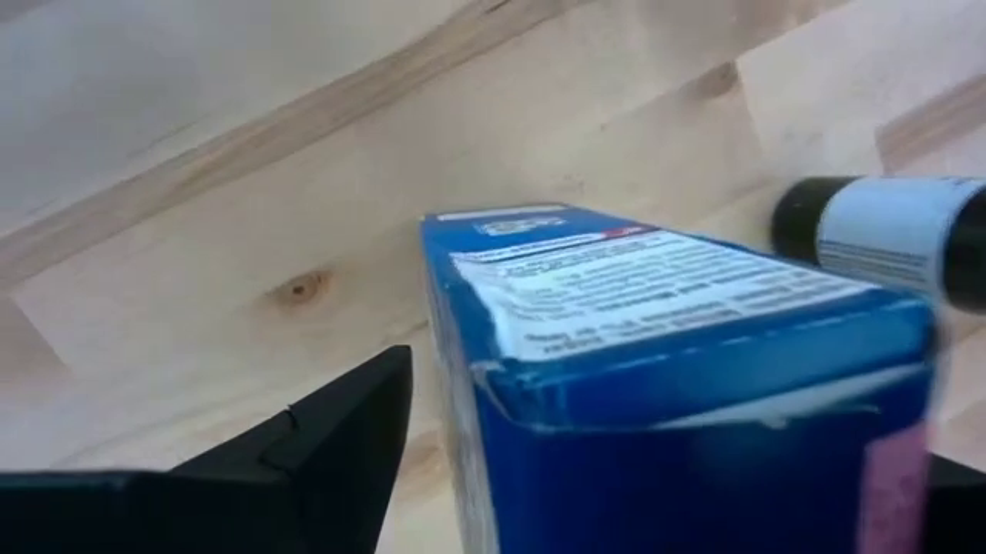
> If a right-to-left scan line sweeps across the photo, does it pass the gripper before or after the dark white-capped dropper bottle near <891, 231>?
After.
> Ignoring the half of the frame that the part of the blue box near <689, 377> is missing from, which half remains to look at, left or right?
Right.
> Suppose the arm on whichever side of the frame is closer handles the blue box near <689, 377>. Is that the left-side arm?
No.
